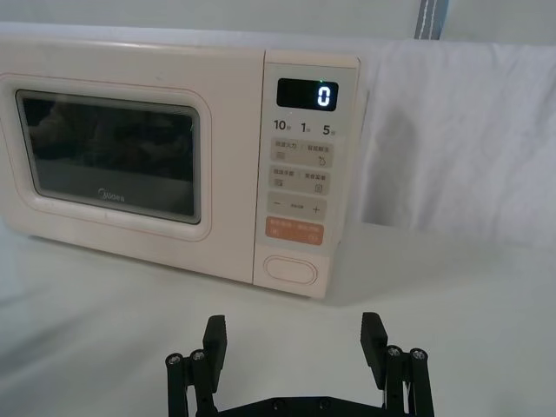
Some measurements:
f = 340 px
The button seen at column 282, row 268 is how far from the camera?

It's roughly 0.361 meters from the lens.

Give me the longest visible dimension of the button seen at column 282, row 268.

Approximately 0.056 meters.

